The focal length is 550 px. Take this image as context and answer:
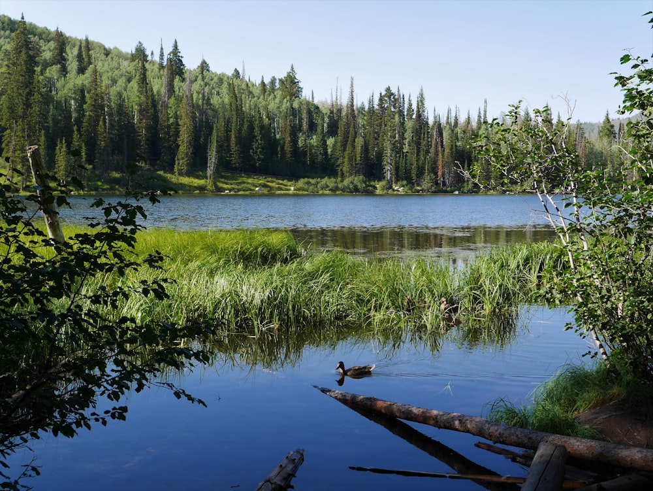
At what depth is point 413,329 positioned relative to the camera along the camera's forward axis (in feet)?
34.8

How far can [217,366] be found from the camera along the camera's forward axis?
853 cm

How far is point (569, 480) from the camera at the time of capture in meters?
4.64

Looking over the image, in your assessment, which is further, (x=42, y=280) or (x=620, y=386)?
(x=620, y=386)

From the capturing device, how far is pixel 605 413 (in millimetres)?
5801

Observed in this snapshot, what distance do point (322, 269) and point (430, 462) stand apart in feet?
24.7

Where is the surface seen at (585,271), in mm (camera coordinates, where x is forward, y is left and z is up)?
(6320, -2998, -302)

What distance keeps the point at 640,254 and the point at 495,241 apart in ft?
74.2

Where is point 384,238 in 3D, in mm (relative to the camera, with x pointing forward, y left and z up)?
(29203, -3092, 349)

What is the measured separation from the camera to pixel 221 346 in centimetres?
948

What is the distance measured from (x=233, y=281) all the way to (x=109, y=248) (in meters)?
6.87

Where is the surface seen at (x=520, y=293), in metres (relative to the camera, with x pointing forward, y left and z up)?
(12.57, -4.46, -1.10)

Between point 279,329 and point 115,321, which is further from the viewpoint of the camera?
point 279,329

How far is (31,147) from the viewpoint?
10.1m

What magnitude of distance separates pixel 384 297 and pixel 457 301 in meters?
1.83

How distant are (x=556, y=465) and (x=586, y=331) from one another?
251 centimetres

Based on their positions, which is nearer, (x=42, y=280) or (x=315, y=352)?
(x=42, y=280)

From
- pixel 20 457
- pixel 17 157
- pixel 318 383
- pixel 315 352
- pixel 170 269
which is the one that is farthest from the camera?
pixel 17 157

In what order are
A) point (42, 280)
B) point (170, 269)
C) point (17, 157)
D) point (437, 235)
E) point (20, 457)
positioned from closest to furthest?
point (42, 280), point (20, 457), point (170, 269), point (437, 235), point (17, 157)

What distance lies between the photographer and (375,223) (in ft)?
133

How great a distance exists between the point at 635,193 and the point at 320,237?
24.8m

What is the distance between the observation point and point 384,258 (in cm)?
2008

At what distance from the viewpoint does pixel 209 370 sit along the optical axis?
27.3 feet
